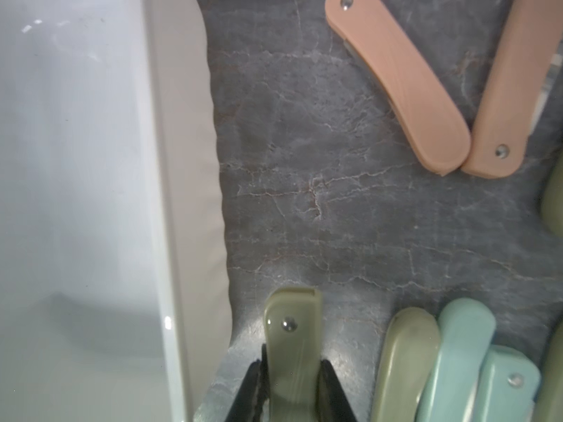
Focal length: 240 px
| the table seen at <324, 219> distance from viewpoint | 130 mm |
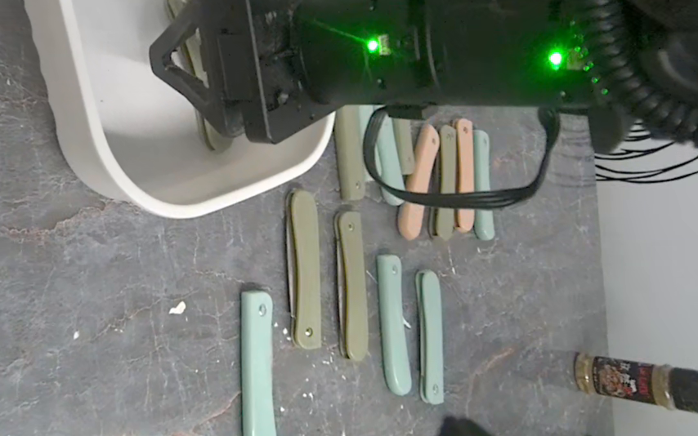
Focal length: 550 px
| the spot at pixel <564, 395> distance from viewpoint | 699 mm |
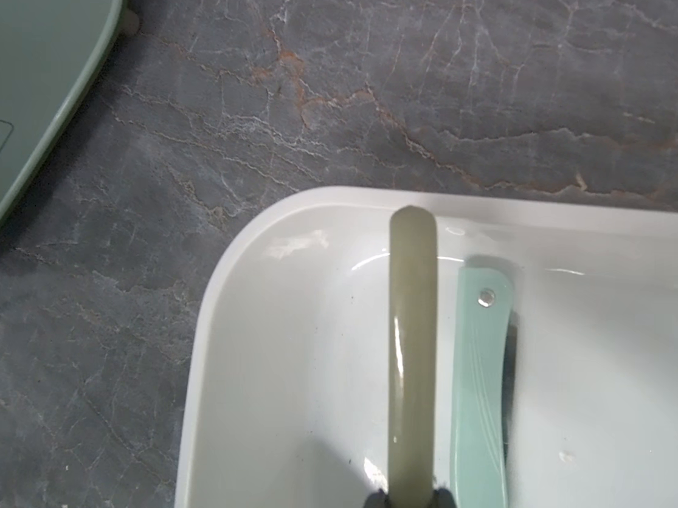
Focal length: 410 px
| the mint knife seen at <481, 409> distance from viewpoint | 163 mm |
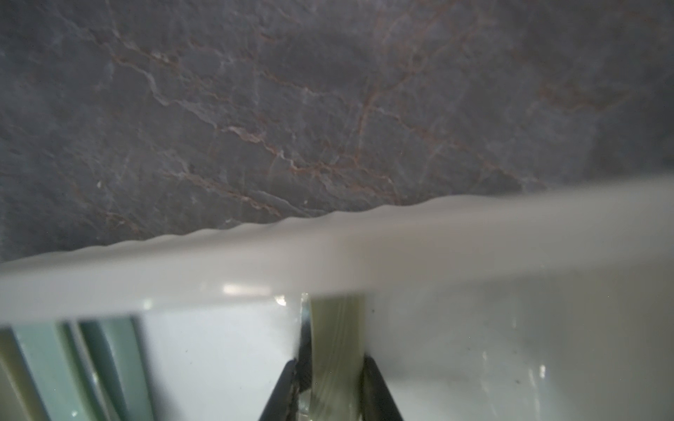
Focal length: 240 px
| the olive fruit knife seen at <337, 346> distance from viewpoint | 85 mm |
